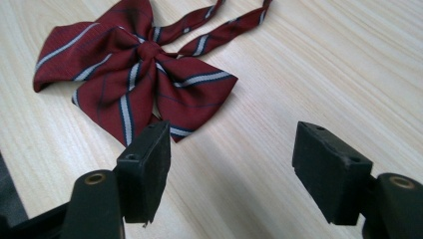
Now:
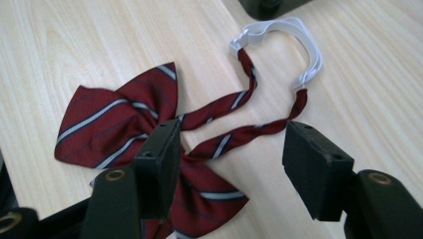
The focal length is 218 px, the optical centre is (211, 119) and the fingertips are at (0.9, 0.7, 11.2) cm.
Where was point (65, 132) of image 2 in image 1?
[44, 58]
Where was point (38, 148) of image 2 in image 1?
[17, 88]
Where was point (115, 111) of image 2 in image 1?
[91, 31]
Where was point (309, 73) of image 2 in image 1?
out of view
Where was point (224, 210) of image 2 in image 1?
[216, 91]
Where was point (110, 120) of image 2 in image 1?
[87, 39]
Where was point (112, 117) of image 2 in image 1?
[89, 36]
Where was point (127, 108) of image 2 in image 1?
[103, 27]
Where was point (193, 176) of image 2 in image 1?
[177, 67]
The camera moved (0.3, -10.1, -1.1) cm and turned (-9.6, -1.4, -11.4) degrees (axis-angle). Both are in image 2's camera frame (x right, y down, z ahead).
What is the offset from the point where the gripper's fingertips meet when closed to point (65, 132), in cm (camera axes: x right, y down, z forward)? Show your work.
In image 1: (44, 58)
Lens distortion: small
Corrected for the turn = (44, 58) rotated by (9.6, 1.4, 11.4) degrees = (60, -16)
Disparity in y = -16 - 132 = -148 px
Pixels from centre = -16 - 119 = -135 px
Depth = (focal length × move down - pixels from centre × move ahead) / disparity = (218 × (-10.1) - (-135) × (-1.1)) / (-148) = (-2201.8 - 148.5) / (-148) = -2350.3 / (-148) = 15.9 cm
Right of the camera ≈ -10.8 cm
Down from the camera ≈ 1.0 cm
Offset = (right, down, depth) - fingertips = (-10.8, 1.0, 15.9) - (0.9, 0.7, 11.2) = (-11.7, 0.3, 4.7) cm
Between the fingers? no
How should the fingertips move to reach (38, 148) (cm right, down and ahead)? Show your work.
In image 1: (17, 88)
Lens distortion: small
Corrected for the turn = (17, 88) rotated by (9.6, 1.4, 11.4) degrees = (30, 12)
Disparity in y = 12 - 148 = -136 px
Pixels from centre = 12 - 119 = -107 px
Depth = (focal length × move down - pixels from centre × move ahead) / disparity = (218 × (-10.1) - (-107) × (-1.1)) / (-136) = (-2201.8 - 117.7) / (-136) = -2319.5 / (-136) = 17.1 cm
Right of the camera ≈ -13.7 cm
Down from the camera ≈ 2.4 cm
Offset = (right, down, depth) - fingertips = (-13.7, 2.4, 17.1) - (0.9, 0.7, 11.2) = (-14.6, 1.7, 5.9) cm
Between the fingers? no
